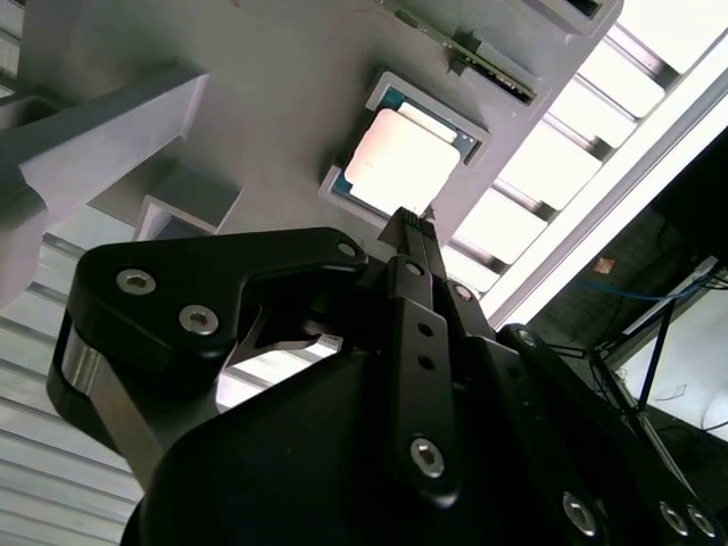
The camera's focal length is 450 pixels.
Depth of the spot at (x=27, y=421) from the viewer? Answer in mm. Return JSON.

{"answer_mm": 339}

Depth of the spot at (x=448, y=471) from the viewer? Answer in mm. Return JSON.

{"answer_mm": 66}

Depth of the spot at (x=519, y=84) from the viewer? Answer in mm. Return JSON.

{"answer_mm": 175}

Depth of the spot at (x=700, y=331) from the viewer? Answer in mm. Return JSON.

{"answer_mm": 1172}

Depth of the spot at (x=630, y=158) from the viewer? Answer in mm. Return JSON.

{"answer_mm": 224}

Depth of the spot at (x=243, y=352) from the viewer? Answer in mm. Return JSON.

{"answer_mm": 103}

